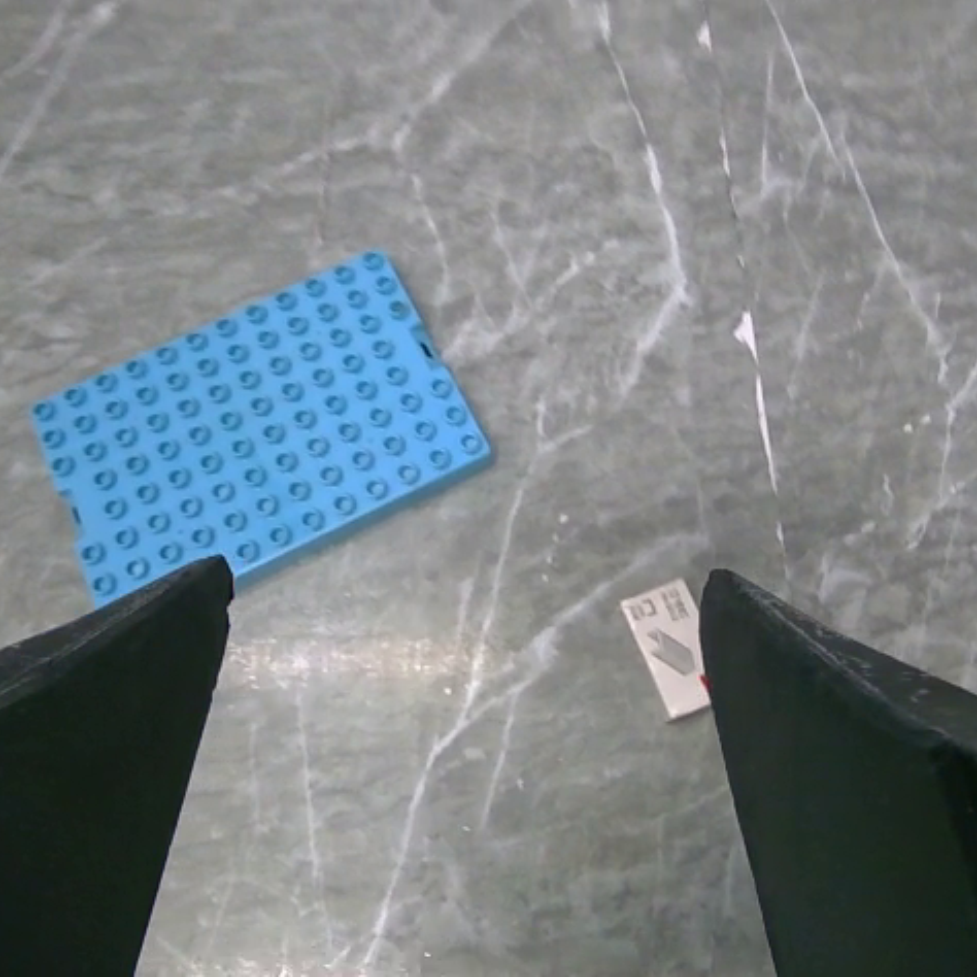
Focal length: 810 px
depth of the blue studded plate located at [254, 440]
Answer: 38.2cm
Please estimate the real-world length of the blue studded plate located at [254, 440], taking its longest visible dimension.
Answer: 18.5cm
